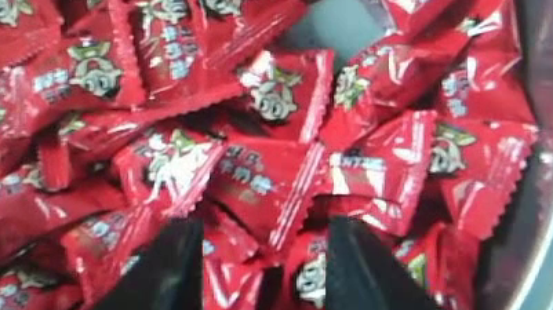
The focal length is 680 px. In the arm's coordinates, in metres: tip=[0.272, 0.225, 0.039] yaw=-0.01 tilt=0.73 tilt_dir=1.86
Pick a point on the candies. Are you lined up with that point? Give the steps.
Candies: pixel (175, 46)
Spot straight below the gripper: (299, 275)
Error right in the image ≈ -0.033 m
Error up in the image ≈ 0.058 m
Image right, in the arm's axes = (cos(yaw), sin(yaw)) = (cos(-0.01), sin(-0.01)) = (1.000, -0.010)
Image up, in the arm's axes = (-sin(yaw), cos(yaw)) = (0.010, 1.000)
Move = error right × image right + error up × image up = -0.033 × (1.000, -0.010) + 0.058 × (0.010, 1.000) = (-0.032, 0.058) m
New position = tip + move = (0.272, 0.225) + (-0.032, 0.058) = (0.240, 0.283) m
Distance to move = √((-0.032)² + 0.058²) = 0.066 m
Lined up (within 0.02 m)? 0.066 ≥ 0.02, so no
